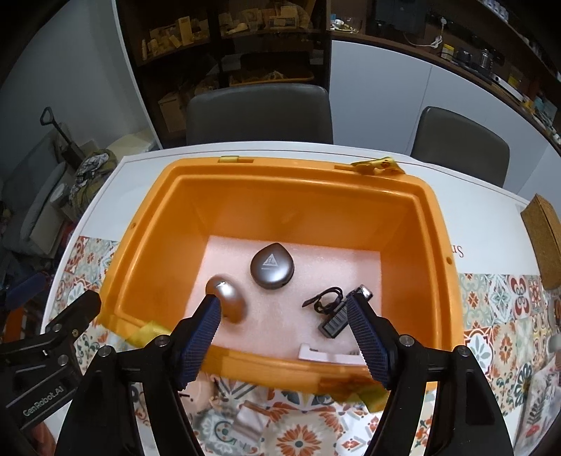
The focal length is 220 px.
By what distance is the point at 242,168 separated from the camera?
8.18 inches

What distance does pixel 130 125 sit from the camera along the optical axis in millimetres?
1110

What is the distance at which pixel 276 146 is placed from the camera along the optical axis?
1.501ft

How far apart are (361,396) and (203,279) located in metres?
0.25

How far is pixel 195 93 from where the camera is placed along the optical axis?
815mm

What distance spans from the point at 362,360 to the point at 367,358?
0.402 feet

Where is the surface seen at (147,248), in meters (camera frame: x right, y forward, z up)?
(-0.133, 0.181, -0.006)

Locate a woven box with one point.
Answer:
(541, 242)

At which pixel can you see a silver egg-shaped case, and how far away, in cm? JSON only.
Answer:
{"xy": [227, 302], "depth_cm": 20.0}

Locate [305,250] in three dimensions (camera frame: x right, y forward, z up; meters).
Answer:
(0.030, 0.300, -0.012)

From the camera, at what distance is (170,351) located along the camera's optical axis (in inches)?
2.71

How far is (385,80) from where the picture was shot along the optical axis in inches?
22.07

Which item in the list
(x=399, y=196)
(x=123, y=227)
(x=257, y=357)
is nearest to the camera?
(x=257, y=357)

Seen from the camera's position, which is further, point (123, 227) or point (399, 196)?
point (123, 227)

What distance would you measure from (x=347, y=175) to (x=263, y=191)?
0.09 m

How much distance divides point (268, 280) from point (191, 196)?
13.9cm

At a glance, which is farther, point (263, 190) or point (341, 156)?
point (341, 156)

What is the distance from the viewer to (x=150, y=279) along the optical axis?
187 mm

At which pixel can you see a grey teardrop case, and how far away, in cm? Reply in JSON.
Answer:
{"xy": [271, 266], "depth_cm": 26.2}

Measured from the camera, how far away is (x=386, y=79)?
556 millimetres

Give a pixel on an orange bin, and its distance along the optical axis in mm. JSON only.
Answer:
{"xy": [434, 224], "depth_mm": 159}
